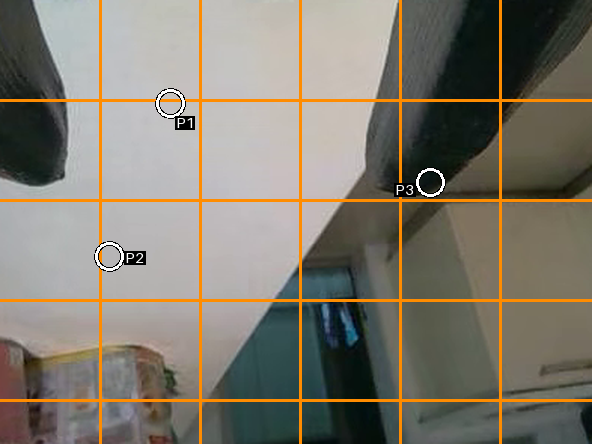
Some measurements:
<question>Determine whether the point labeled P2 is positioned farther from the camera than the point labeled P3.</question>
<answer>Yes</answer>
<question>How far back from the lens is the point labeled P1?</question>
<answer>23.8 centimetres from the camera.</answer>
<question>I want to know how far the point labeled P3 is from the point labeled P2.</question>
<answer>About 30.3 centimetres, straight-line.</answer>
